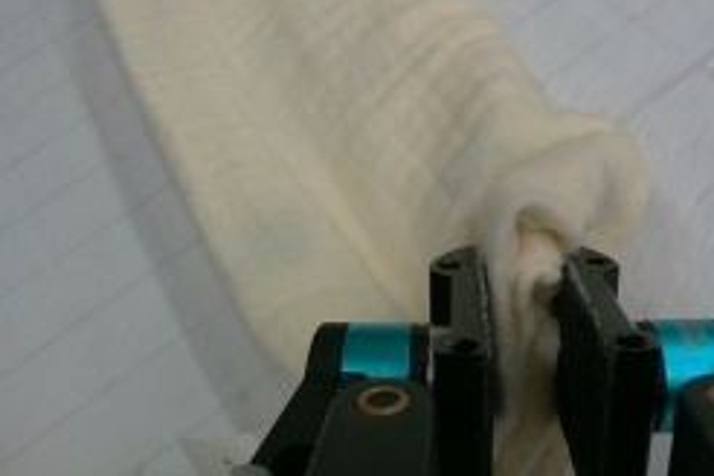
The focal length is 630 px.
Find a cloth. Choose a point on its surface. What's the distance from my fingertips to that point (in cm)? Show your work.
Where the fingertips would meet: pixel (502, 311), depth ≈ 11.2 cm
Cloth: pixel (370, 140), depth ≈ 13.4 cm
Forward = object depth − fingertip depth = 13.4 − 11.2 = 2.2 cm
Right of the fingertips ≈ -2.6 cm
Down from the fingertips ≈ -3.5 cm
Total distance = √(forward² + right² + down²) = √(2.2² + (-2.6)² + (-3.5)²) = 4.9 cm
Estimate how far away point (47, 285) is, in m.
0.14
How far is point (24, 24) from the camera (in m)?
0.19
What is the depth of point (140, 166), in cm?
15.6
